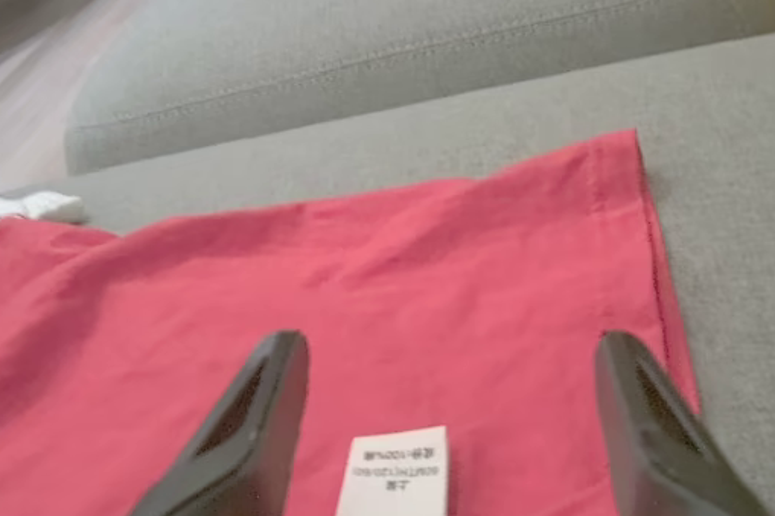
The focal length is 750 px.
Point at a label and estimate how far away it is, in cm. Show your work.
Position in the image: (392, 489)
Edges: (341, 488), (448, 493)
Apparent size = √((448 − 341)² + (493 − 488)²) = 107 px
Real size ≈ 2.7 cm
Distance = focal length × real size ÷ apparent size = 750 × 2.7 ÷ 107 = 18.9 cm
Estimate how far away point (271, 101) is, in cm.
53.2
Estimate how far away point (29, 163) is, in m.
1.429
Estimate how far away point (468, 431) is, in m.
0.193
